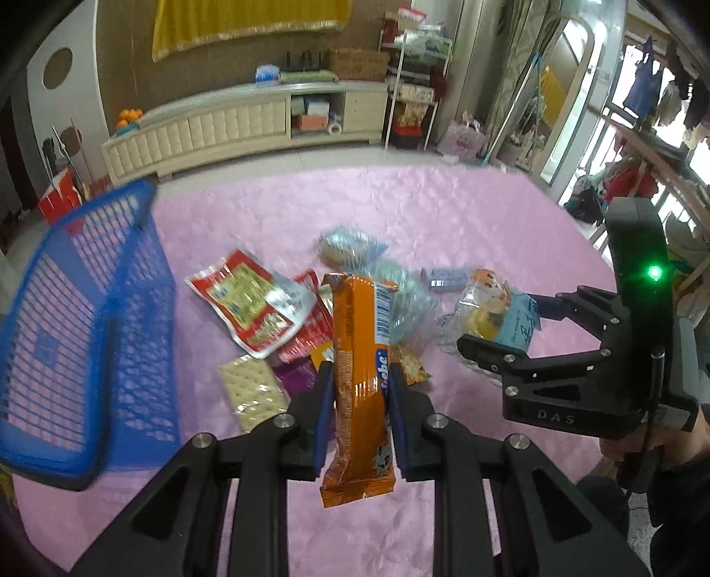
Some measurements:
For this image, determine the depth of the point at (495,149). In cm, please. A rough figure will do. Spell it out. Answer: One hundred forty-six centimetres.
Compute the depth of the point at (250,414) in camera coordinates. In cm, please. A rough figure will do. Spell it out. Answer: Eighteen centimetres.
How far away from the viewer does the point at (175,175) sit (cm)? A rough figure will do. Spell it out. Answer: One hundred fourteen centimetres.
